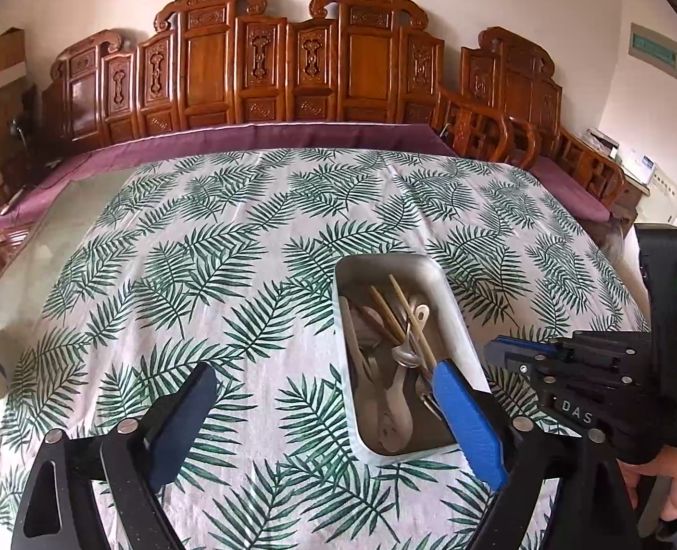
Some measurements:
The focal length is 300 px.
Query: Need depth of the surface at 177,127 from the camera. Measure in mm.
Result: Estimated at 1085 mm.
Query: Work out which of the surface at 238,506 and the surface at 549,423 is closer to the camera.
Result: Looks like the surface at 238,506.
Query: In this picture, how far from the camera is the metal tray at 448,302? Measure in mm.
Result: It's about 297 mm away.
